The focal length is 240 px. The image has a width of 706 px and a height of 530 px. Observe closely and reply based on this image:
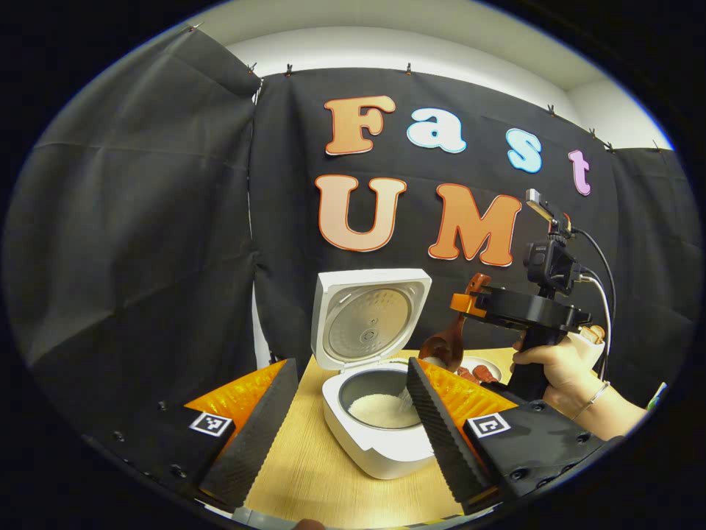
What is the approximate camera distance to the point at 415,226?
0.826 meters

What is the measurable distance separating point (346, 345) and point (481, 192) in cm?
76.9

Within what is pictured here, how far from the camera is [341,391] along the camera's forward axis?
1.370 feet

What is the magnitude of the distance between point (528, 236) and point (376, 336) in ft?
2.602

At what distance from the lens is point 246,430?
0.211 ft

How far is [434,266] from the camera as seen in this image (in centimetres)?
85.1

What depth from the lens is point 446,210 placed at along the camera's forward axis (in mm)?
793

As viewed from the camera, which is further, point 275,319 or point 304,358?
point 304,358

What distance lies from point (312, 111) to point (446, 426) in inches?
42.04

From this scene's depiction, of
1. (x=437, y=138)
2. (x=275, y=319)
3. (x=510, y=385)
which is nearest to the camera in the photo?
(x=510, y=385)

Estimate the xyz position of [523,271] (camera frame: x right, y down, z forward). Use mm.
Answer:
(721, 32, 801)

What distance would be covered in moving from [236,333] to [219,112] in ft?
3.141

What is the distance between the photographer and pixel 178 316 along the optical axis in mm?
529

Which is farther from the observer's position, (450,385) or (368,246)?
(368,246)

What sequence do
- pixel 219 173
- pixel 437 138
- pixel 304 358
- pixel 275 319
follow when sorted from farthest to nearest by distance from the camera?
pixel 304 358
pixel 275 319
pixel 437 138
pixel 219 173

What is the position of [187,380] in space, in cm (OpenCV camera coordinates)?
(-52.3, 41.3, 51.6)

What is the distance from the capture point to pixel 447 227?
0.807 m

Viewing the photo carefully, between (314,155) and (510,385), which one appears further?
(314,155)

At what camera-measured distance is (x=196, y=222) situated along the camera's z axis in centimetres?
59.3

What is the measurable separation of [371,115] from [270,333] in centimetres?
116.7

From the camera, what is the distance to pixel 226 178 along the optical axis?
702 mm

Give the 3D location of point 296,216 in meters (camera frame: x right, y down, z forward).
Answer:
(-0.229, -0.223, 0.907)

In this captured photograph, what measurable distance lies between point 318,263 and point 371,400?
1.991 feet
